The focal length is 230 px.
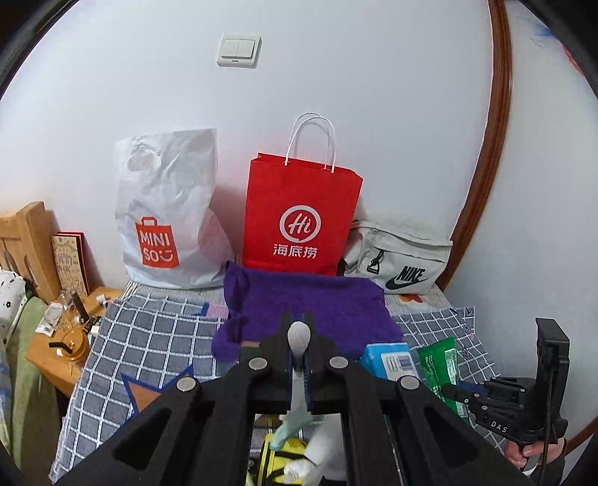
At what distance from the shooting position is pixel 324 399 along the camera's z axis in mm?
68

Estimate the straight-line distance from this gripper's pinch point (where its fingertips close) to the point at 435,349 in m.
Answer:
0.203

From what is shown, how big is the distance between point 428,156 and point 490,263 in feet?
1.351

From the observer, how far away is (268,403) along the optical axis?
66mm

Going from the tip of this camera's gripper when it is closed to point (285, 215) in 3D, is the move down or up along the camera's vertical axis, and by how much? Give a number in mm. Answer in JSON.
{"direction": "up", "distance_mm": 123}

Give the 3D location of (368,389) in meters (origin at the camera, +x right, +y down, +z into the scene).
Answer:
(0.024, 0.043, 0.065)

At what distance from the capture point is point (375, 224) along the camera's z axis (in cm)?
52.1

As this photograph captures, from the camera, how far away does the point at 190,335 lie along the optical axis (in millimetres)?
366

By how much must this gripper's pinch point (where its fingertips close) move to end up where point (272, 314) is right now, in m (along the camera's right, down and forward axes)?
(-0.046, 0.075, 0.326)

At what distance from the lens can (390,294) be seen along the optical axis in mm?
594

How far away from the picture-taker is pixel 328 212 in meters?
0.464

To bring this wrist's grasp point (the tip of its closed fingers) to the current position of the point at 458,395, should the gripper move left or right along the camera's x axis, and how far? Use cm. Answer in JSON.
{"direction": "right", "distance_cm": 18.2}

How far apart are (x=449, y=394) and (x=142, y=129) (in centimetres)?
74.8

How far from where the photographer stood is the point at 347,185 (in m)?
0.439

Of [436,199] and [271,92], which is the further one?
[436,199]

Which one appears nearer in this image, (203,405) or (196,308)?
(203,405)

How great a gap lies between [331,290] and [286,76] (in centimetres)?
51.9

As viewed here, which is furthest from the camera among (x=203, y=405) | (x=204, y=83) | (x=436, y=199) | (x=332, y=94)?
(x=436, y=199)

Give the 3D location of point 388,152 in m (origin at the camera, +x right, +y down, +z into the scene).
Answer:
(0.246, -0.282, 0.522)

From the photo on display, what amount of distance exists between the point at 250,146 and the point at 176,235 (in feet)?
0.880

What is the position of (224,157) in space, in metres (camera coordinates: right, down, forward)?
(-0.165, -0.236, 0.478)

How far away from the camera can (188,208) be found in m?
0.343

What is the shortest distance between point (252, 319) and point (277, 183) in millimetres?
266

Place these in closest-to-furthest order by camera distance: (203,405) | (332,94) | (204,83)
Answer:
(203,405), (204,83), (332,94)

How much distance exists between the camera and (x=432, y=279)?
58.6 centimetres

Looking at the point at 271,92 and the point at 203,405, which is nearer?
the point at 203,405
